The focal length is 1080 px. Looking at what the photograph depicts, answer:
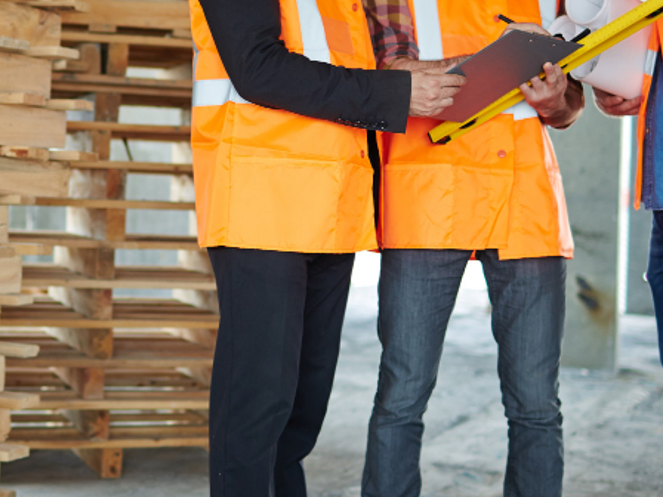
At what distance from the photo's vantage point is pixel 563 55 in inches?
124

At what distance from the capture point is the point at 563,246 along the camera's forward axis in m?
3.40

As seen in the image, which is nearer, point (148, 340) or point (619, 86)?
point (619, 86)

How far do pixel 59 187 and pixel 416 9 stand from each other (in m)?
1.57

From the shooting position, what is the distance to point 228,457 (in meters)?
2.92

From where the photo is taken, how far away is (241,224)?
2804mm

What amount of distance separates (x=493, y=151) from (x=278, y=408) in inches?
40.6

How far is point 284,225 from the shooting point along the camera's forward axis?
9.23 feet

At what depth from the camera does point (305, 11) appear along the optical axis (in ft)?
9.42

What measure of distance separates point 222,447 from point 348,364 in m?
5.89

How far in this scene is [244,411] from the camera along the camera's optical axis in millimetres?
2901

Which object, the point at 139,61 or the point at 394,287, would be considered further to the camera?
the point at 139,61

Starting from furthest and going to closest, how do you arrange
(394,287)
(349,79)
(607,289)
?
1. (607,289)
2. (394,287)
3. (349,79)

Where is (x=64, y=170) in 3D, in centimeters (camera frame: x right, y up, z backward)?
(-102, 30, -407)

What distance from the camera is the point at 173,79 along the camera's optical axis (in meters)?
5.42

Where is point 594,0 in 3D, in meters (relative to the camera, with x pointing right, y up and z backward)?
(0.77, 0.74, -3.31)

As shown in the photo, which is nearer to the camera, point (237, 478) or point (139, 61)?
point (237, 478)

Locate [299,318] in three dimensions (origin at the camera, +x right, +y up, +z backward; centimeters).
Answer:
(-9, -19, -292)

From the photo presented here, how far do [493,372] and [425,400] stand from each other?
525cm

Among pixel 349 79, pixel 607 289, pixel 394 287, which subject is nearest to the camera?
pixel 349 79

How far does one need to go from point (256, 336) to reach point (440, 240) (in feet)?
2.32

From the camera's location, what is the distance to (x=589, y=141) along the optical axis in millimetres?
9429

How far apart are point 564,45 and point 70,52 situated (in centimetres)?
183
